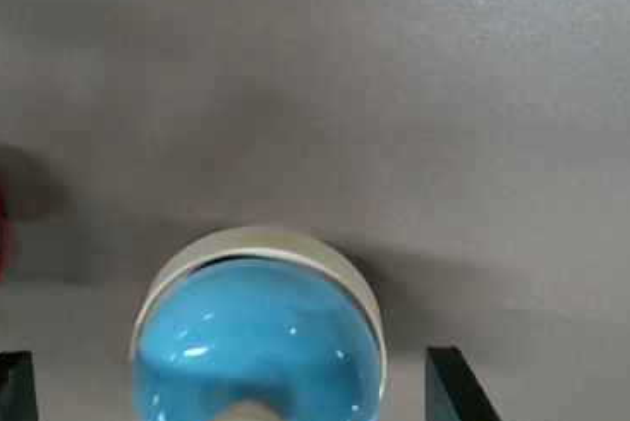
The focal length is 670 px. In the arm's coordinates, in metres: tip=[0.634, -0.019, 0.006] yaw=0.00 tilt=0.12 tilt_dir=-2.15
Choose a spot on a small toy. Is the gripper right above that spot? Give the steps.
Small toy: at (260, 358)
Spot straight below the gripper: (229, 361)
Error right in the picture ≈ 0.009 m
Error up in the picture ≈ 0.014 m
Picture right, in the arm's axes = (cos(yaw), sin(yaw)) = (cos(0.00), sin(0.00)) = (1.000, 0.000)
Picture up, in the arm's axes = (-sin(yaw), cos(yaw)) = (0.000, 1.000)
Move = error right × picture right + error up × picture up = 0.009 × (1.000, 0.000) + 0.014 × (0.000, 1.000) = (0.009, 0.014) m
Goal = tip + move = (0.634, -0.019) + (0.009, 0.014) = (0.643, -0.005) m
Distance to move = √(0.009² + 0.014²) = 0.017 m
Lined up (within 0.02 m)? 0.017 < 0.02, so yes
